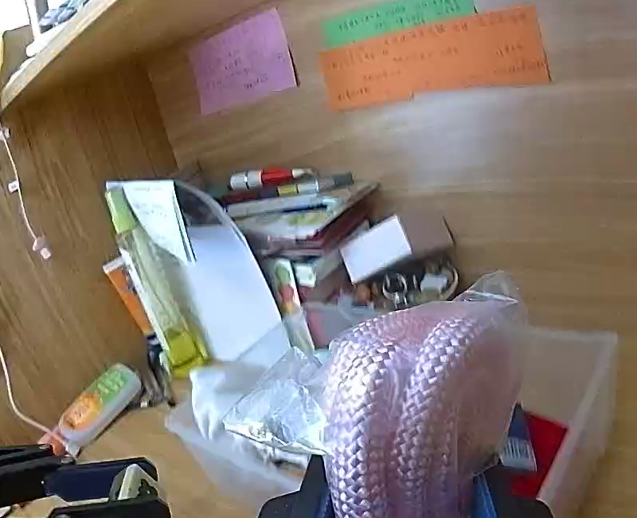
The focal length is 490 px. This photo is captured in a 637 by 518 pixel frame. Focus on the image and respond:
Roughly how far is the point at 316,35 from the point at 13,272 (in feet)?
1.292

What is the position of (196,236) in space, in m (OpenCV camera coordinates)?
(-0.119, -0.024, 0.469)

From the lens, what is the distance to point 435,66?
0.389m

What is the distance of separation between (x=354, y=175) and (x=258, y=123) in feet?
0.430

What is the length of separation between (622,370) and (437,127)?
0.257m

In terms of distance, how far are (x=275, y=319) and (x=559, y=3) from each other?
1.191 ft

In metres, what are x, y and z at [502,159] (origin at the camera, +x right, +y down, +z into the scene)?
(0.151, -0.088, 0.391)

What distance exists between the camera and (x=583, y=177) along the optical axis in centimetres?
35.3

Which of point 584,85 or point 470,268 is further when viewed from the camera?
point 470,268

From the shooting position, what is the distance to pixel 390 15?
0.390m

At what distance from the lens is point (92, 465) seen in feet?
0.717

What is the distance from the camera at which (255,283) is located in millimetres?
445

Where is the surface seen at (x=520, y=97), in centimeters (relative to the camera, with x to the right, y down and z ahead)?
(15.5, -13.5, 35.8)

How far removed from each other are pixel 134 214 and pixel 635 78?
46.6 cm

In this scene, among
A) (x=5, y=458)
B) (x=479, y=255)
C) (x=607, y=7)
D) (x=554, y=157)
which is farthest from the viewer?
(x=479, y=255)

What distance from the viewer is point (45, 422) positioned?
1.599 ft

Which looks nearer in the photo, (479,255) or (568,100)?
(568,100)

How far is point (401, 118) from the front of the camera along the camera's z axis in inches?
17.00

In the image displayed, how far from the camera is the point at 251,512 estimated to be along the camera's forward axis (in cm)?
31.7

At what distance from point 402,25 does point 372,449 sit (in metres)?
0.391

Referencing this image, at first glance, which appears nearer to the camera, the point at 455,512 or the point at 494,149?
the point at 455,512

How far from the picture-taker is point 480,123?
390mm

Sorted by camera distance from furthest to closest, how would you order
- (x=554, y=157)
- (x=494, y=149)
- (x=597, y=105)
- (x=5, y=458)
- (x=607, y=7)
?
(x=494, y=149) > (x=554, y=157) > (x=597, y=105) > (x=607, y=7) > (x=5, y=458)
